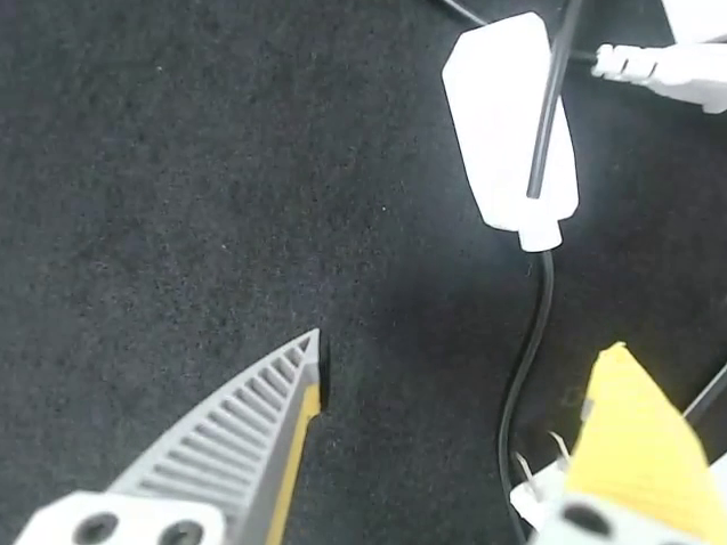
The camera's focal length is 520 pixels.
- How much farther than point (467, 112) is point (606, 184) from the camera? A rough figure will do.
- 3 cm
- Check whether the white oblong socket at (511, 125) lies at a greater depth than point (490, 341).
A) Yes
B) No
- B) No
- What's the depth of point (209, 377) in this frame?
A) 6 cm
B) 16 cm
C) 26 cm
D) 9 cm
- B) 16 cm
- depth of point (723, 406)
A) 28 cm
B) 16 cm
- B) 16 cm
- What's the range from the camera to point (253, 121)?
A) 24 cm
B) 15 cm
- B) 15 cm
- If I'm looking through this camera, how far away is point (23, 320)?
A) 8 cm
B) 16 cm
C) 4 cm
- B) 16 cm
